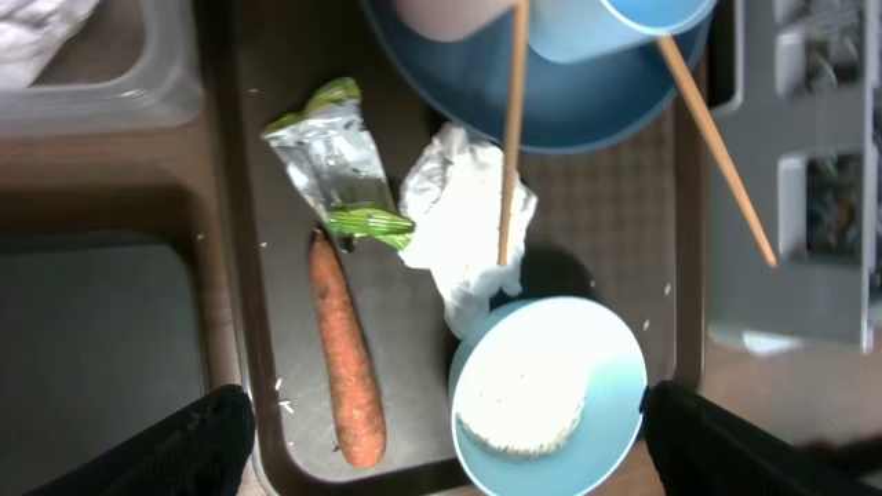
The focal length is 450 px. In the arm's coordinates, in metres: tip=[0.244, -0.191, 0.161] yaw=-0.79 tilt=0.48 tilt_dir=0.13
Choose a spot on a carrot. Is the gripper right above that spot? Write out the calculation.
Carrot: pixel (360, 422)
Going straight down, the gripper lands at: (354, 285)
Error right in the picture ≈ -0.001 m
Error up in the picture ≈ -0.071 m
Picture right, in the arm's axes = (cos(yaw), sin(yaw)) = (cos(-0.79), sin(-0.79)) = (0.704, -0.710)
Picture up, in the arm's axes = (-sin(yaw), cos(yaw)) = (0.710, 0.704)
Move = error right * picture right + error up * picture up = -0.001 * (0.704, -0.710) + (-0.071) * (0.710, 0.704) = (-0.051, -0.049) m
New position = tip + move = (0.244, -0.191) + (-0.051, -0.049) = (0.193, -0.240) m
Length of the move = sqrt((-0.051)^2 + (-0.049)^2) = 0.071 m
Lined up (within 0.02 m)? 0.071 >= 0.02, so no
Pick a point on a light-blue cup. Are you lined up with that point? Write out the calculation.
Light-blue cup: pixel (568, 473)
Going straight down, the gripper lands at: (354, 285)
Error right in the picture ≈ 0.121 m
Error up in the picture ≈ -0.115 m
Picture right, in the arm's axes = (cos(yaw), sin(yaw)) = (cos(-0.79), sin(-0.79)) = (0.704, -0.710)
Picture up, in the arm's axes = (-sin(yaw), cos(yaw)) = (0.710, 0.704)
Move = error right * picture right + error up * picture up = 0.121 * (0.704, -0.710) + (-0.115) * (0.710, 0.704) = (0.004, -0.167) m
New position = tip + move = (0.244, -0.191) + (0.004, -0.167) = (0.248, -0.358) m
Length of the move = sqrt(0.004^2 + (-0.167)^2) = 0.167 m
Lined up (within 0.02 m)? 0.167 >= 0.02, so no
